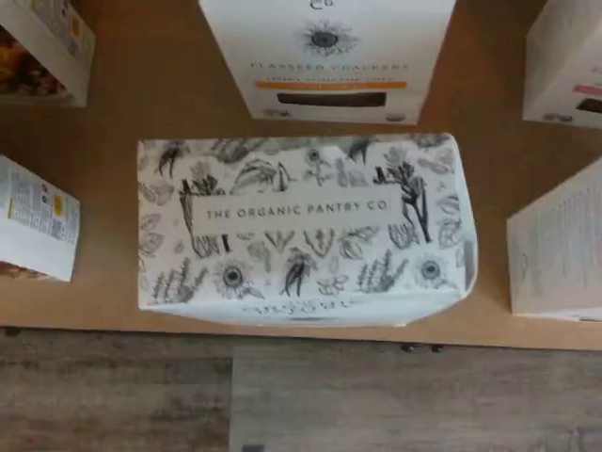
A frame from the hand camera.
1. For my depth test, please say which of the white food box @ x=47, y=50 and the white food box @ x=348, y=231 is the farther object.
the white food box @ x=47, y=50
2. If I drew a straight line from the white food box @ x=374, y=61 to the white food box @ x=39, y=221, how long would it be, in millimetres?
about 220 mm
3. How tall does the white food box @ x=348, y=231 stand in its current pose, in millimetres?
about 194 mm
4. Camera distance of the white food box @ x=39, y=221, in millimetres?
about 346 mm
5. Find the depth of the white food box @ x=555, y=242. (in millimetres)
about 300 mm
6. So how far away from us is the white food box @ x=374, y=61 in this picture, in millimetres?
about 316 mm
